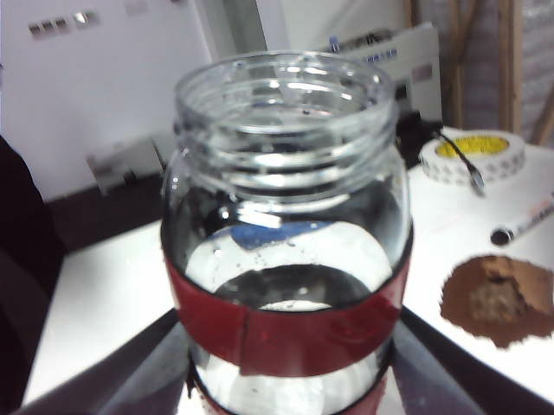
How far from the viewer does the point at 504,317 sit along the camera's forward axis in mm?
276

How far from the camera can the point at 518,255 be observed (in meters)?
0.33

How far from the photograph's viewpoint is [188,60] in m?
3.41

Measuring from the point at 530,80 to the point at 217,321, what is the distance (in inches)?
80.43

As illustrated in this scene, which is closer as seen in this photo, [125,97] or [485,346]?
[485,346]

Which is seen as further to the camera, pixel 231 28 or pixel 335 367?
pixel 231 28

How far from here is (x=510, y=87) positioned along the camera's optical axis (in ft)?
5.57

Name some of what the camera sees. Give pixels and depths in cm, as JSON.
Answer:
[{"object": "bottle", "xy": [291, 216], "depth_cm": 6.8}]

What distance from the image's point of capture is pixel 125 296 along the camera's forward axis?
0.41 metres

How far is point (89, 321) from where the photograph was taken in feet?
1.27

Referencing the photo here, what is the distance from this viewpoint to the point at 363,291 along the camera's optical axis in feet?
0.23

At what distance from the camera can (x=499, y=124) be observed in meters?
1.81

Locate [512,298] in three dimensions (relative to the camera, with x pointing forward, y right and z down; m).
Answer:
(0.291, 0.170, 0.068)

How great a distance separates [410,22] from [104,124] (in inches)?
96.64

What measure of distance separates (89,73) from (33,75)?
1.268 feet

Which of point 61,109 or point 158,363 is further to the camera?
point 61,109

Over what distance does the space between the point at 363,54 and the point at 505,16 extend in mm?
593

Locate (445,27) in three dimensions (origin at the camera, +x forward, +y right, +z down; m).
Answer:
(1.881, 0.778, -0.855)
